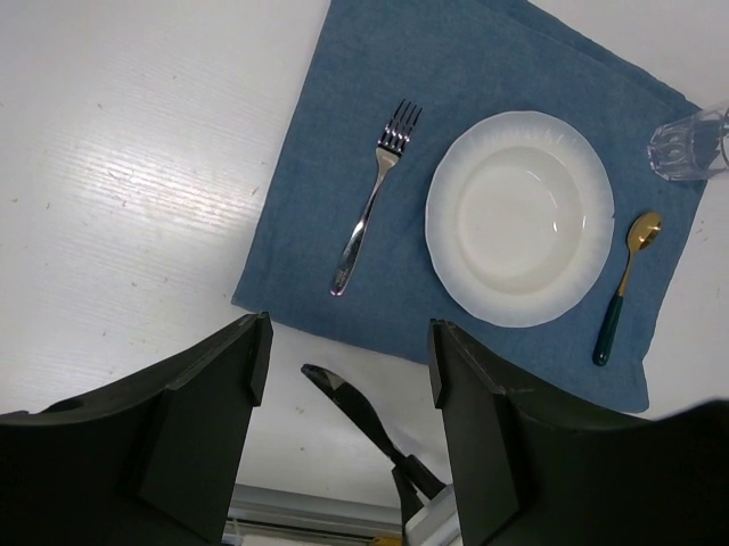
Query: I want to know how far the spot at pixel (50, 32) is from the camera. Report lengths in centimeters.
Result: Approx. 35.0 cm.
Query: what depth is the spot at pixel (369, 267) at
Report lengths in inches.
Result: Approx. 17.0 in.
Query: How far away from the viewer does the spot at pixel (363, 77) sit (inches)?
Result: Approx. 16.2 in.
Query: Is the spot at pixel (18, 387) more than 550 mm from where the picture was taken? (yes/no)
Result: No.
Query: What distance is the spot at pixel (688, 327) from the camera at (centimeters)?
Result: Approx. 55.3 cm.
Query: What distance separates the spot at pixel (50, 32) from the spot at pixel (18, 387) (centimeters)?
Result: Approx. 28.9 cm.
